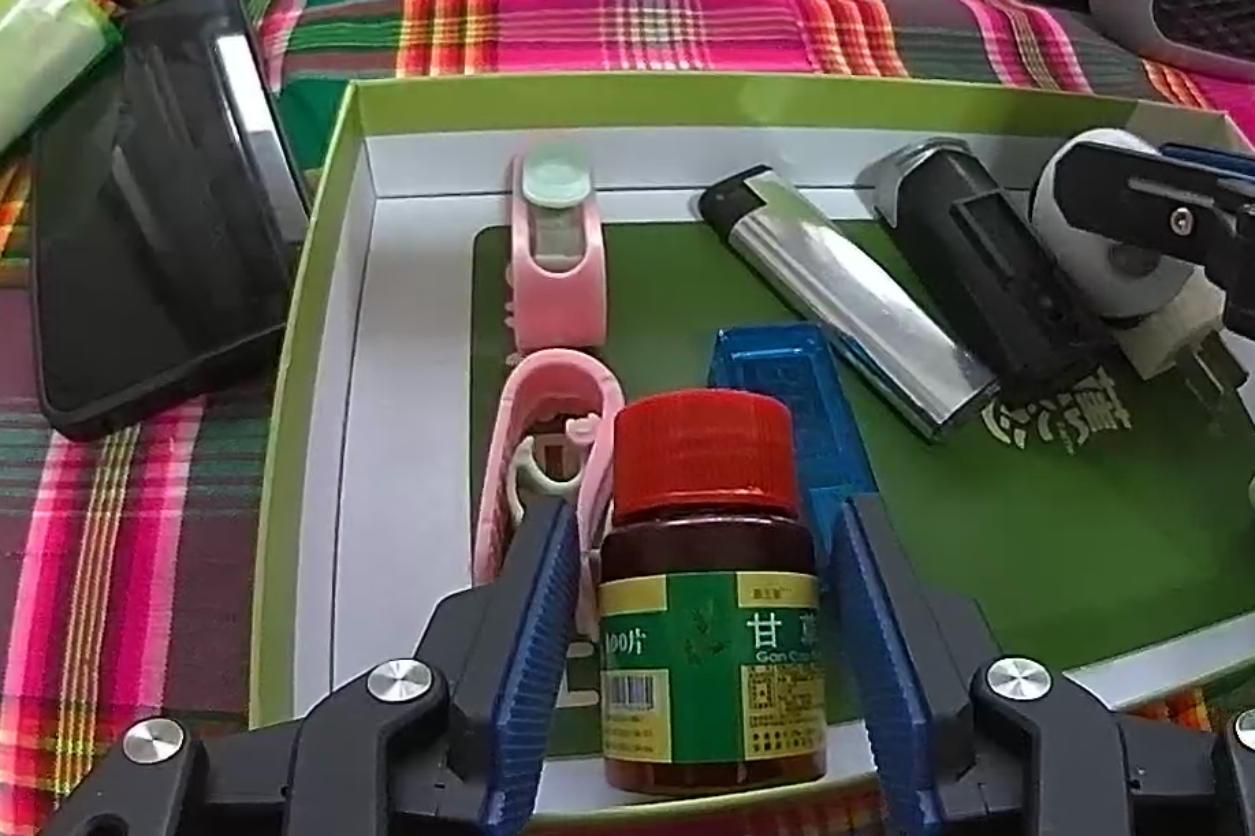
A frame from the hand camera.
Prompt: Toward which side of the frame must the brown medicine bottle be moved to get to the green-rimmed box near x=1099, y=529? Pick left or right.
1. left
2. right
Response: 2

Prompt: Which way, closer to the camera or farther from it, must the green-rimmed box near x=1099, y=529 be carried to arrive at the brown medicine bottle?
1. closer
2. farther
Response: 1

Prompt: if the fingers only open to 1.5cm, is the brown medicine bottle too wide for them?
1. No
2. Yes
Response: 2

